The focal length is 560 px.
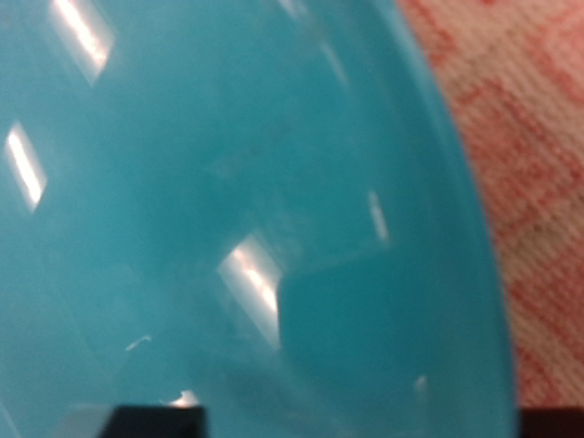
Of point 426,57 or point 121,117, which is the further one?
point 121,117

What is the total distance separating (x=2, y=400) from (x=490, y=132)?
0.115m

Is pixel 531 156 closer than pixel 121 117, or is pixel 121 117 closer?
pixel 531 156

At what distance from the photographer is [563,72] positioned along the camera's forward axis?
0.065m

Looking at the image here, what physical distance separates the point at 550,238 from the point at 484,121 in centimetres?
1.7

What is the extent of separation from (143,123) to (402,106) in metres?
0.042

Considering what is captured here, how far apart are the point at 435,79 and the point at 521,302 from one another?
31mm

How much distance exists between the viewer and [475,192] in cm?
7.2

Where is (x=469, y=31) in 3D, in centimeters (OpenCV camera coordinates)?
(2.0, -2.3, 6.8)

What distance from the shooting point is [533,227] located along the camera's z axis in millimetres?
70

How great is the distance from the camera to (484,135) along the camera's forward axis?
0.230 ft

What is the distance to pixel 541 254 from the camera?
0.071 metres

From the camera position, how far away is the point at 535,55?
66 mm

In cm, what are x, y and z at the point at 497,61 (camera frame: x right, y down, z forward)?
(2.4, -1.9, 6.8)

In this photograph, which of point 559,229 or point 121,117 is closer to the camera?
point 559,229

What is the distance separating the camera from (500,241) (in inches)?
2.85

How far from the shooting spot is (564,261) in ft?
0.231

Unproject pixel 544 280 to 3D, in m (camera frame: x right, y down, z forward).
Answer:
(0.031, 0.008, 0.072)

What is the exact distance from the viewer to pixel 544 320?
2.88 inches
